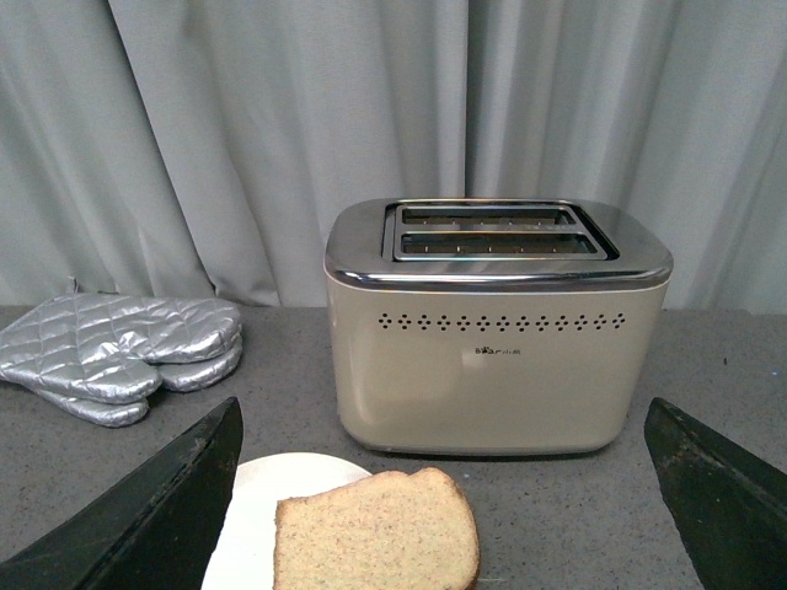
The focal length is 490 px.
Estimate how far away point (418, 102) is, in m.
0.512
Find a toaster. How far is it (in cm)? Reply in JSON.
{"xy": [493, 320], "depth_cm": 33.4}
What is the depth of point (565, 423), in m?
0.389
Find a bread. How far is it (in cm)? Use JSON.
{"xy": [395, 529], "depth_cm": 33.3}
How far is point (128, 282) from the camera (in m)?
0.626
